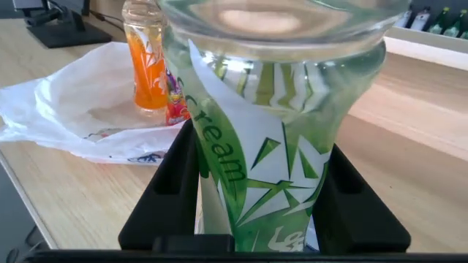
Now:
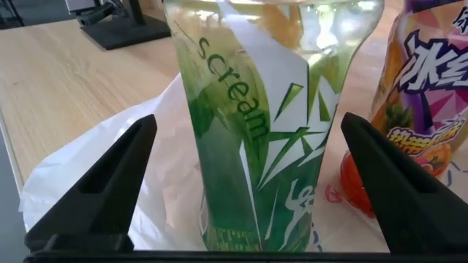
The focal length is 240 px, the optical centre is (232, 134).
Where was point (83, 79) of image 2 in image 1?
[27, 67]
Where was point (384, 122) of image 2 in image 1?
[168, 88]
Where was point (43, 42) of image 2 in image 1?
out of view
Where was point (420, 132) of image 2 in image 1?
[174, 91]
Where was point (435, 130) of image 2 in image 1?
[177, 89]
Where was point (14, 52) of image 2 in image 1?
out of view
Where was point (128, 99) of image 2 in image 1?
hidden
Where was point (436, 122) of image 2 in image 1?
[176, 86]
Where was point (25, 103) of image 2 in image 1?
out of view
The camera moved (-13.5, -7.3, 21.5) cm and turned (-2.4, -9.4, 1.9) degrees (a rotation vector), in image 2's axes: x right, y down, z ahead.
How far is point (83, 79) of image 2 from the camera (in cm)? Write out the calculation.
Same point in image 1: (27, 67)
Lens distortion: small
Without the rotation = (27, 67) rotated by (2.4, 9.4, -1.9) degrees = (83, 70)
Disparity in y = 70 - 79 = -9 px, too small to triangulate
Estimated depth ≈ 42.2 cm
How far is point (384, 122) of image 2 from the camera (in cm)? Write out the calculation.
Same point in image 1: (168, 88)
Lens distortion: small
Without the rotation = (168, 88) rotated by (2.4, 9.4, -1.9) degrees = (207, 80)
Disparity in x = 207 - 384 = -177 px
Pixels from centre = 207 - 232 = -25 px
Depth = (focal length · move right - pixels from centre · move ahead) / disparity = (240 · (-13.5) - (-25) · 21.5) / (-177) = (-3240 - (-537.5)) / (-177) = -2702.5 / (-177) = 15.3 cm
